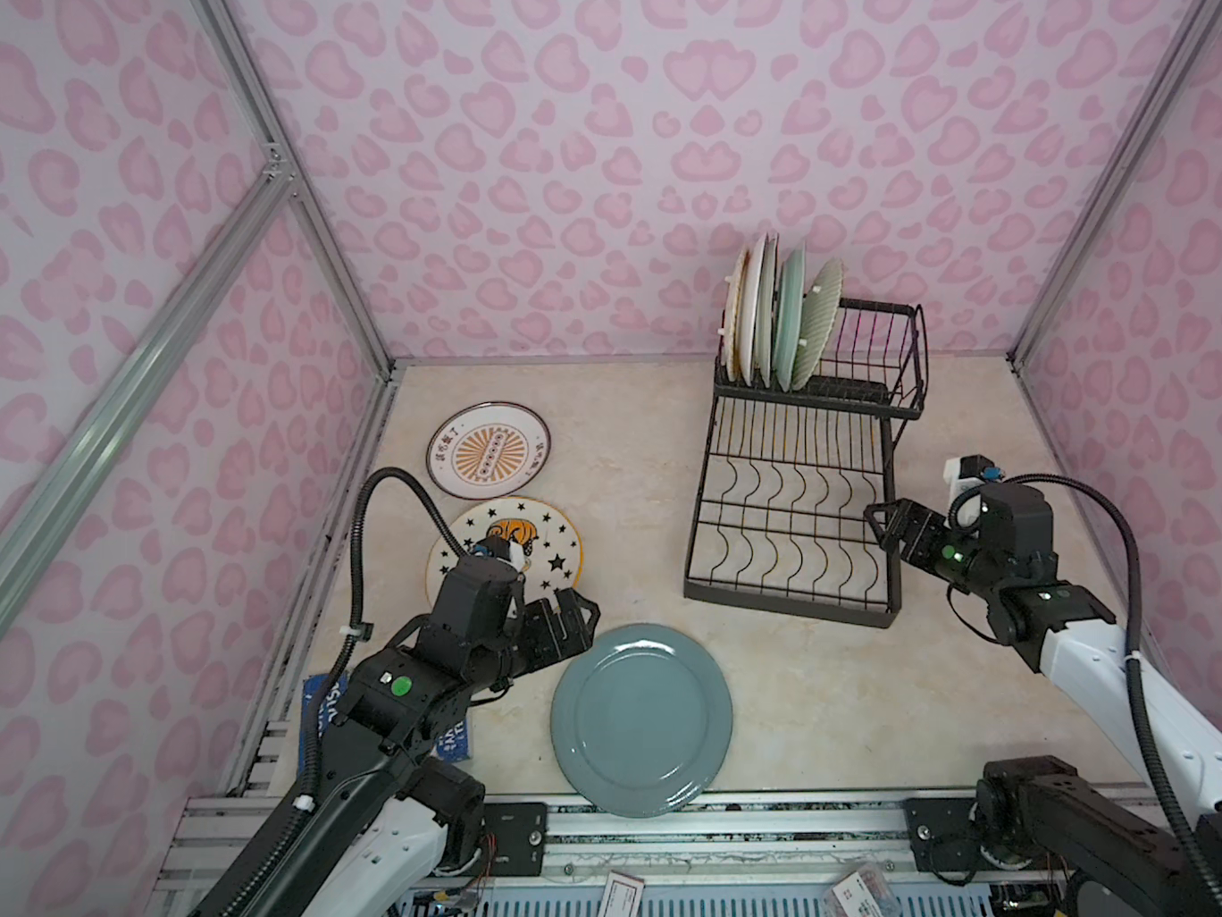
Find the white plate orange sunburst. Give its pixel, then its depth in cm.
(480, 450), 109.4 cm
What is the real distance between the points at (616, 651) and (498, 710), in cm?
16.4
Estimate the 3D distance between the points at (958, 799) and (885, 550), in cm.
30.0
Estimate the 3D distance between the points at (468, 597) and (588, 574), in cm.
40.3
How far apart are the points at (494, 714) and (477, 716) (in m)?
0.021
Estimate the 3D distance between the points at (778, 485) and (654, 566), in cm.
22.7
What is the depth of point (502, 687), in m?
0.643
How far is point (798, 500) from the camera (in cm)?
101.0
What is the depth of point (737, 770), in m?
0.803
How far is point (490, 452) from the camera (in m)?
1.093
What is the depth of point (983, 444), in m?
1.105
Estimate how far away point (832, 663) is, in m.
0.879
